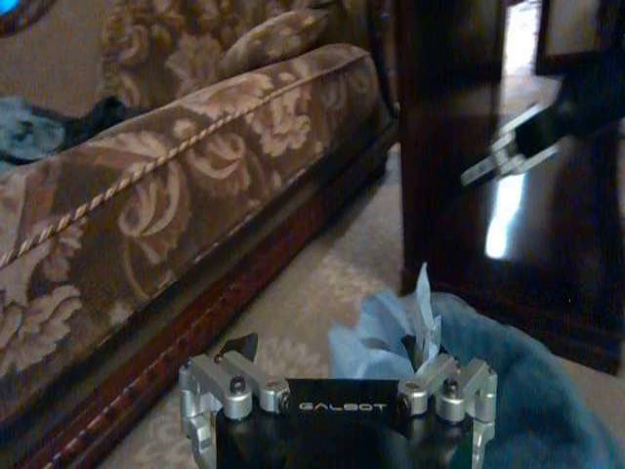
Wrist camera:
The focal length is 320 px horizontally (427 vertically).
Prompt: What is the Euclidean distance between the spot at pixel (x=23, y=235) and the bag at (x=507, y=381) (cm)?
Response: 65.5cm

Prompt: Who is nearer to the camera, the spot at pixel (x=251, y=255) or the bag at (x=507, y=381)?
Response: the bag at (x=507, y=381)

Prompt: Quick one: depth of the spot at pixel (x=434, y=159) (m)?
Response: 0.715m

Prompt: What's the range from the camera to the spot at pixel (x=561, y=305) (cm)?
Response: 64.1cm

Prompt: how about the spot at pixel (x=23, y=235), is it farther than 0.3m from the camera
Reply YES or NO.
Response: YES

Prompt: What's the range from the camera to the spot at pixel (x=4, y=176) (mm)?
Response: 485mm

